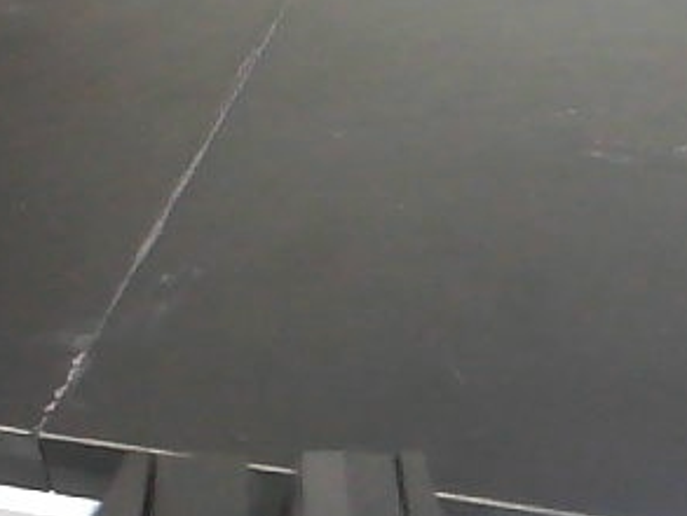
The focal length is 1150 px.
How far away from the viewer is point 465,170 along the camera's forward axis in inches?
16.53

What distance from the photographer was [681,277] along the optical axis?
0.364m

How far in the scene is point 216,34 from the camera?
0.522m

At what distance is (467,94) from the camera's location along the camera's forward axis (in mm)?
464

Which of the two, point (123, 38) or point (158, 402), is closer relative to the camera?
point (158, 402)

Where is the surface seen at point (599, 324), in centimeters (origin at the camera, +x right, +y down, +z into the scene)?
(7.5, 2.0, 34.8)

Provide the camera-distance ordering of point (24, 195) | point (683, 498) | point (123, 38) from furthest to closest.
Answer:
point (123, 38), point (24, 195), point (683, 498)

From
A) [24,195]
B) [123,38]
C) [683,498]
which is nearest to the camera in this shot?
[683,498]

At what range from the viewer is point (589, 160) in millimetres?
421

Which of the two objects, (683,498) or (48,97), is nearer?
(683,498)

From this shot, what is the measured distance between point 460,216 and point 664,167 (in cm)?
7.7

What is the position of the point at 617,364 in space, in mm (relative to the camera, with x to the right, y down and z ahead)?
(78, 30, 334)

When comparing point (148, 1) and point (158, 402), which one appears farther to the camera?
point (148, 1)

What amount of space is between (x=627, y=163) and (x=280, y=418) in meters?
0.172

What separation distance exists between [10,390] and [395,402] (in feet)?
0.368

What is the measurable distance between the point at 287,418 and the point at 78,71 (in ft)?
0.783

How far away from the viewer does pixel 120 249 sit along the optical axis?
1.280 feet

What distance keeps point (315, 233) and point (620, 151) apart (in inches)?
4.64

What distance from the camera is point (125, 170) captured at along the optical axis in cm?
43.1

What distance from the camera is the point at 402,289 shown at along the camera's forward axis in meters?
0.365

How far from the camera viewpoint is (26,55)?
0.513m

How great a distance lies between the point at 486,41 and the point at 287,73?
0.088 metres

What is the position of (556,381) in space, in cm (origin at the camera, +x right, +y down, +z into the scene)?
(6.0, 3.5, 32.9)
